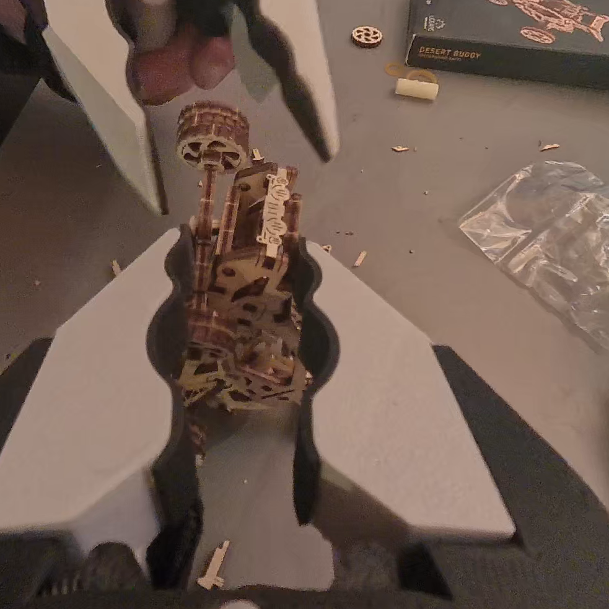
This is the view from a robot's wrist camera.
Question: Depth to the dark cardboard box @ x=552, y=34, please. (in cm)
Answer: 33.4

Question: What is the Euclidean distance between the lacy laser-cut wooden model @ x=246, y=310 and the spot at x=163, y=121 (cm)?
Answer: 21.0

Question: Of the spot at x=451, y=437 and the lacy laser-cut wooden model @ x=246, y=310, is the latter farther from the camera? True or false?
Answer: true

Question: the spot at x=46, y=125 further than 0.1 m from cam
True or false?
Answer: true

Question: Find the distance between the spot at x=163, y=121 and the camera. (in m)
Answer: 0.297

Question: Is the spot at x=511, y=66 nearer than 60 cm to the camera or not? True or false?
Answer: true

